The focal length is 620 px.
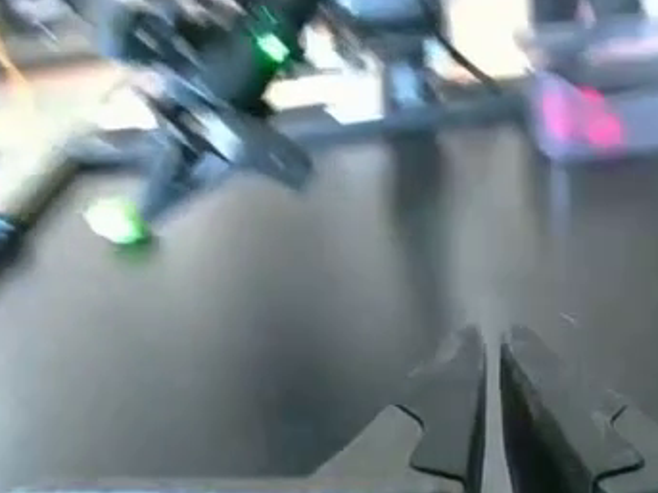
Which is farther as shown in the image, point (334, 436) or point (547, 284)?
point (547, 284)

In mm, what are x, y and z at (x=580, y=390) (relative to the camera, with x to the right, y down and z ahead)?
(32, 18, 74)

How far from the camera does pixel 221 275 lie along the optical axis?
0.486 m

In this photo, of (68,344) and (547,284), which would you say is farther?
(68,344)

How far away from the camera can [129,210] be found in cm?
55.8

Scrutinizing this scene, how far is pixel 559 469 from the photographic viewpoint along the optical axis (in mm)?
66

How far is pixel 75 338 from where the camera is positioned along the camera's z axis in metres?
0.458

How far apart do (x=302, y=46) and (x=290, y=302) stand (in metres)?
0.169

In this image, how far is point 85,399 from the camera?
40.2 cm

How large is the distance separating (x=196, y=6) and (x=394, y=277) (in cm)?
20.9

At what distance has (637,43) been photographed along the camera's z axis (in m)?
0.573

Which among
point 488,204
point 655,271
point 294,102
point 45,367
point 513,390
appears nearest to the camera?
point 513,390

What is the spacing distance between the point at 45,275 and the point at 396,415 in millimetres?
523

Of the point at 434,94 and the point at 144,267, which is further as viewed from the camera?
the point at 434,94

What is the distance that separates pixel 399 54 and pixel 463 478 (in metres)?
0.607

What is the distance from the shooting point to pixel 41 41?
4.418m

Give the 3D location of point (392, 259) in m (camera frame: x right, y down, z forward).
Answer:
(0.048, 0.010, 0.455)

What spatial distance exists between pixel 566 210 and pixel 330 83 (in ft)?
1.220

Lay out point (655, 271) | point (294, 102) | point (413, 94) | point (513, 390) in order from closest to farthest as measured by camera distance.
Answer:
1. point (513, 390)
2. point (655, 271)
3. point (413, 94)
4. point (294, 102)

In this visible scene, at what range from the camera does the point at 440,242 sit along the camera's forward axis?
1.504ft

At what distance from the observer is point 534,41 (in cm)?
57.6

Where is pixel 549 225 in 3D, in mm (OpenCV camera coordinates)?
(165, -16, 447)

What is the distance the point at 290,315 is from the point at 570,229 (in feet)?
0.691
